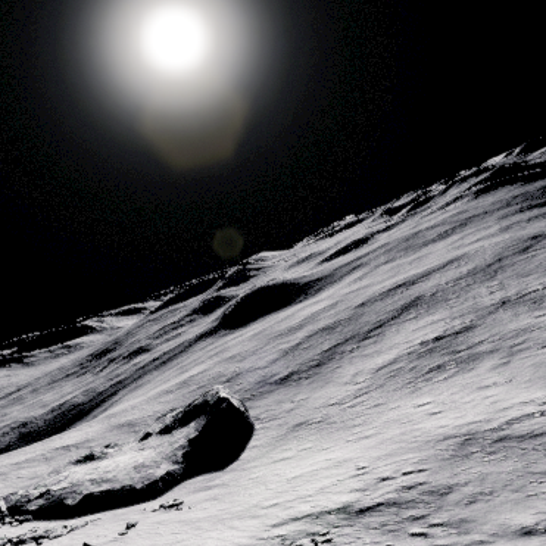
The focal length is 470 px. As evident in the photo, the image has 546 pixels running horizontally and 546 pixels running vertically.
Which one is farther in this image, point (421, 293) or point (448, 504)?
point (421, 293)

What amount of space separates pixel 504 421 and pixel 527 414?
1.43m

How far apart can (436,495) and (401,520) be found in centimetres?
245

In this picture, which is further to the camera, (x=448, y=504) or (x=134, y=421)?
(x=134, y=421)

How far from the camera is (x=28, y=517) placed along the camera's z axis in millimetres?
36477

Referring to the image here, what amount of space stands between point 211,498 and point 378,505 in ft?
43.5

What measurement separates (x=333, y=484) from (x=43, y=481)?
38047 mm

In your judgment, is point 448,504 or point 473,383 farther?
point 473,383

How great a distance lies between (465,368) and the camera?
137 ft

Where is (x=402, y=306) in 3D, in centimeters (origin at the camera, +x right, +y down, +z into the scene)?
(2020, 591, 7574)

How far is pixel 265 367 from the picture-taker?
7844 centimetres

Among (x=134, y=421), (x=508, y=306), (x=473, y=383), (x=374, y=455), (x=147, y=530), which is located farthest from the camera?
(x=134, y=421)

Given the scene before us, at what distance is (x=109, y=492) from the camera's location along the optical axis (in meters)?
36.9

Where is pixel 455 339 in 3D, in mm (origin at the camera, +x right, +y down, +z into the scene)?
(19250, 7435, 51212)

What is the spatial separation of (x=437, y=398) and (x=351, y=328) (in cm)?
4057

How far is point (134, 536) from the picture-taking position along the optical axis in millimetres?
25766

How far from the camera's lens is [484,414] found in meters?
30.0

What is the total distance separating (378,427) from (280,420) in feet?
60.6

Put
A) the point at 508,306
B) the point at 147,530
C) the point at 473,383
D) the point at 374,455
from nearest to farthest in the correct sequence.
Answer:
the point at 147,530 → the point at 374,455 → the point at 473,383 → the point at 508,306

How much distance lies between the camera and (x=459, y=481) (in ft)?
73.7

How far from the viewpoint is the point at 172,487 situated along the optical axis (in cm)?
3775

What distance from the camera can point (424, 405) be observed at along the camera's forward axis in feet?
119

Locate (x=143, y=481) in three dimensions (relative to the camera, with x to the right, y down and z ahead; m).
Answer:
(-10.82, 17.59, 37.52)
